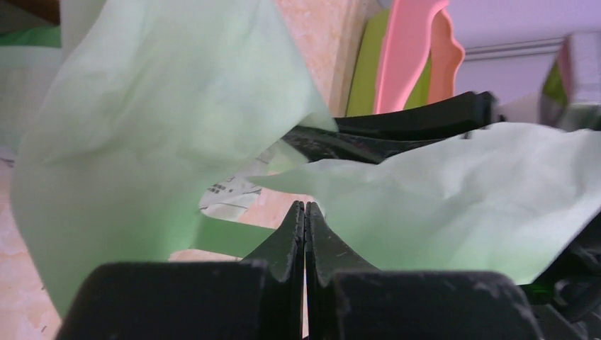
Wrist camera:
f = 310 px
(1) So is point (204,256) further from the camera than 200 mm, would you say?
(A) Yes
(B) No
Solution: A
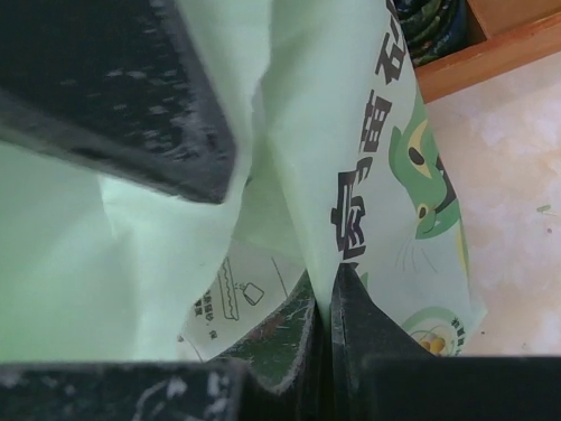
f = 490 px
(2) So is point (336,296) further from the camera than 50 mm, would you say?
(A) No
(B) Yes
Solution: B
